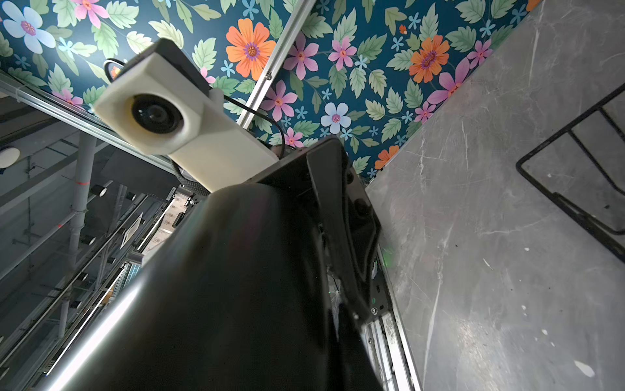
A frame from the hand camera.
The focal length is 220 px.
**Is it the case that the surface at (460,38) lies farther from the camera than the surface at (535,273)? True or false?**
True

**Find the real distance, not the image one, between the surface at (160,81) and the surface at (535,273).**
About 40.8 centimeters

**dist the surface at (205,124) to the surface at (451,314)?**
About 39.7 centimeters

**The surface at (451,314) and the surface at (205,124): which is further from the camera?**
The surface at (451,314)

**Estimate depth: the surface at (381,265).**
About 48.8 centimeters

